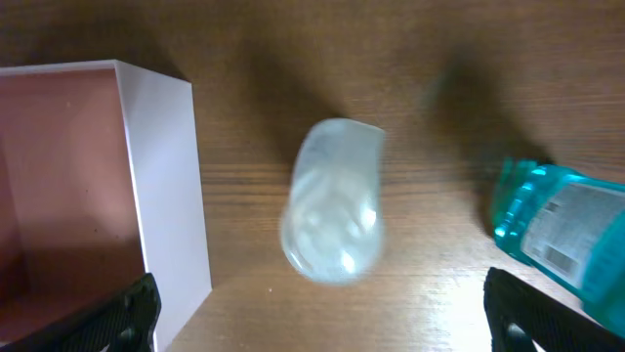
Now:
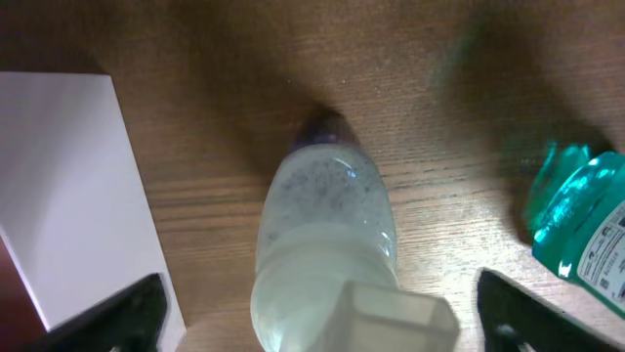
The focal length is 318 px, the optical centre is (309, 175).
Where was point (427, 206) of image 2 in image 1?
[413, 200]
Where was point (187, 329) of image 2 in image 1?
[213, 289]
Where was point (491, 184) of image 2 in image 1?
[463, 185]
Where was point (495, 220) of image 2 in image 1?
[466, 215]
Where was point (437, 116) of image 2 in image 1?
[422, 130]
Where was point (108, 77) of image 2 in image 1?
[190, 84]
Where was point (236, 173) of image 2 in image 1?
[270, 161]
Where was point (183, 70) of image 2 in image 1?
[242, 84]
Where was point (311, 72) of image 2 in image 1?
[332, 92]
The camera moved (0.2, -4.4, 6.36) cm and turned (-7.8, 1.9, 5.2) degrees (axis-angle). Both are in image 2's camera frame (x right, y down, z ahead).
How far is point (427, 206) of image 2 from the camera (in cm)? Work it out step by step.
Same point in image 1: (413, 200)
Lens distortion: small
Without the rotation = (413, 200) rotated by (7.8, -1.9, -5.2) degrees = (401, 148)
Shift in y = 148 − 206 = -58 px
Pixels from centre = 148 − 175 = -27 px
Depth = (focal length × move down − pixels from centre × move ahead) ÷ shift = (318 × (-4.4) − (-27) × 6.36) ÷ (-58) = (-1399.2 − (-171.72)) ÷ (-58) = -1227.48 ÷ (-58) = 21.2 cm
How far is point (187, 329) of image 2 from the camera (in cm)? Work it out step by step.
Same point in image 1: (213, 289)
Lens distortion: small
Without the rotation = (213, 289) rotated by (7.8, -1.9, -5.2) degrees = (214, 251)
Shift in y = 251 − 329 = -78 px
Pixels from centre = 251 − 175 = 76 px
Depth = (focal length × move down − pixels from centre × move ahead) ÷ shift = (318 × (-4.4) − 76 × 6.36) ÷ (-78) = (-1399.2 − 483.36) ÷ (-78) = -1882.56 ÷ (-78) = 24.1 cm
